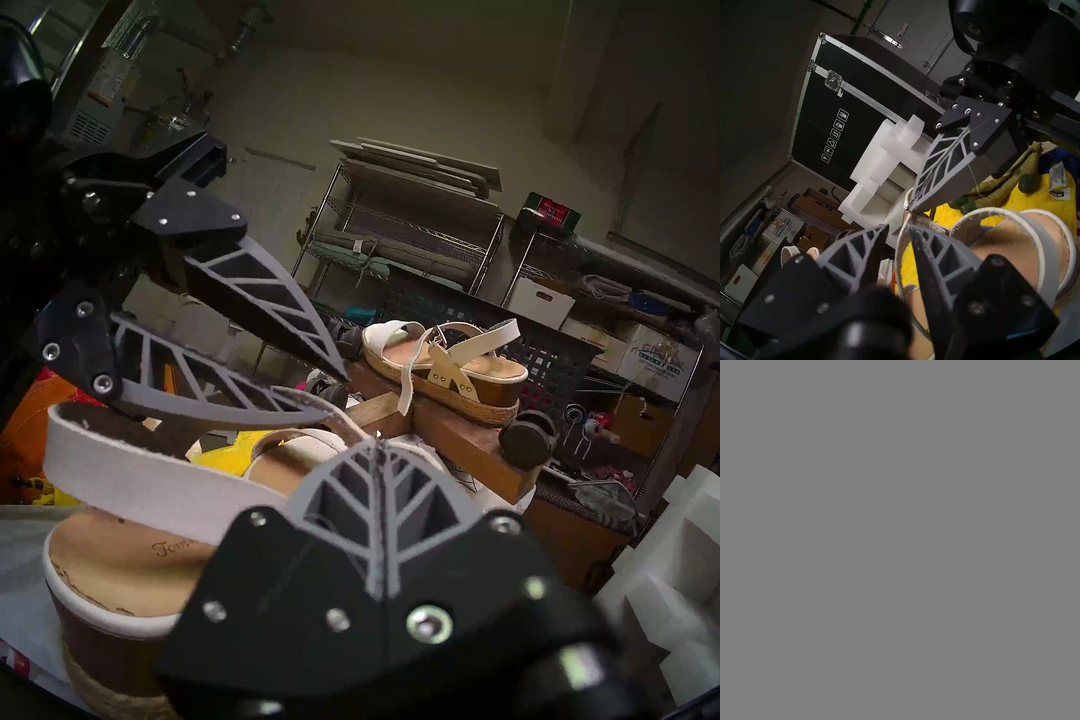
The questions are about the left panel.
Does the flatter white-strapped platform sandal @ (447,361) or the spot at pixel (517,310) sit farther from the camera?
the spot at pixel (517,310)

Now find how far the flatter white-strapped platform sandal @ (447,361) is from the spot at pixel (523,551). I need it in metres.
about 0.31 m

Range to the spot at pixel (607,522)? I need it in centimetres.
about 139 cm

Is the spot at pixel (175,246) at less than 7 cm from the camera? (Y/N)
N

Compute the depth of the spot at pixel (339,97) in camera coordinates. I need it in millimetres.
about 2818 mm

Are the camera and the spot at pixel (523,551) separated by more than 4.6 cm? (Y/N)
Y

